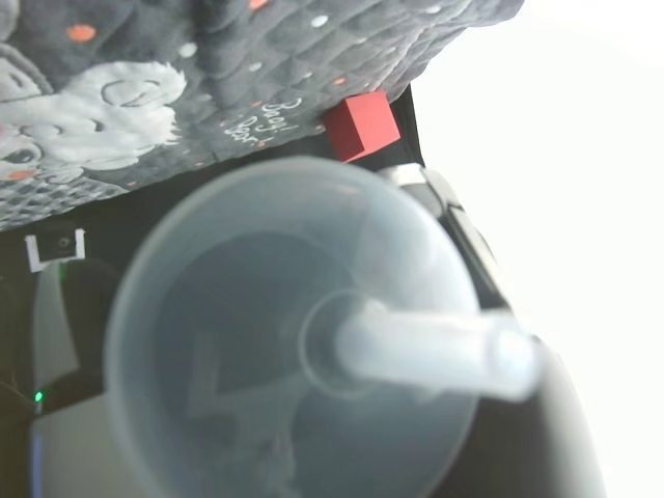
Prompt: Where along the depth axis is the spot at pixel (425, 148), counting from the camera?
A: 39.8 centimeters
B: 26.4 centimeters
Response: A: 39.8 centimeters

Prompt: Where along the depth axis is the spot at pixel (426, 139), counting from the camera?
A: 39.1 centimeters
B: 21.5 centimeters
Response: A: 39.1 centimeters

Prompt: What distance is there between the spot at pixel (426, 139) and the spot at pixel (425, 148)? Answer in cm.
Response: 1.2 centimeters.

